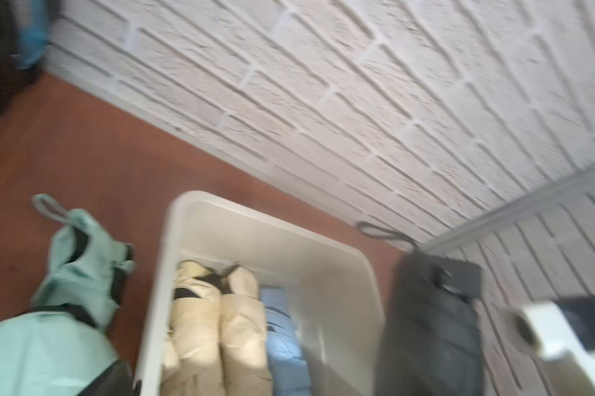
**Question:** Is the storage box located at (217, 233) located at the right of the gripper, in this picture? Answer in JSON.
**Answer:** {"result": false}

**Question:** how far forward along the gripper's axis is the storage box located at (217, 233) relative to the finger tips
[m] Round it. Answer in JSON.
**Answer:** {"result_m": 0.21}

